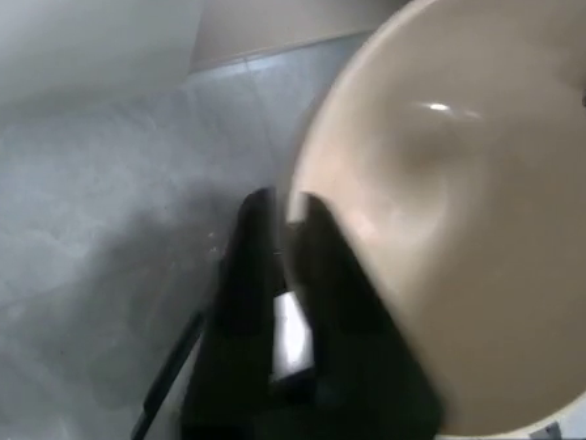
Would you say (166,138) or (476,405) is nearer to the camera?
(476,405)

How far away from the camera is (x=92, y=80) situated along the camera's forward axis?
1.371ft

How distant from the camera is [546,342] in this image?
0.16 m

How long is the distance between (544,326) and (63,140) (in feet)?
2.01

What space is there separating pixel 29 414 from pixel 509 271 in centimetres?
70.7

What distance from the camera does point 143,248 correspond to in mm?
634

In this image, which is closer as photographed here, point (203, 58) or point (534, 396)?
point (534, 396)

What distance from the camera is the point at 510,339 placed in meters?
0.16

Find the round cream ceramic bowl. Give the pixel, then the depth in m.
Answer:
(514, 220), 0.172 m

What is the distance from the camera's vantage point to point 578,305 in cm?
16.0

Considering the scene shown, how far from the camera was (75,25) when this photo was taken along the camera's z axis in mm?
300

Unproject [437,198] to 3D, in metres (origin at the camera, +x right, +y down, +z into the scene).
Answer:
(0.057, -0.009, 0.175)

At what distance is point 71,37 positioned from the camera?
0.32 metres

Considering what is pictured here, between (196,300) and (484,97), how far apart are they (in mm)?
589

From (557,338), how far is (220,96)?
0.58 metres

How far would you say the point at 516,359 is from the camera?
0.16m

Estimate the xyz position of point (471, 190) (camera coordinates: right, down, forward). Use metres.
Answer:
(0.070, -0.012, 0.174)

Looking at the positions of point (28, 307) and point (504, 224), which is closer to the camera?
point (504, 224)
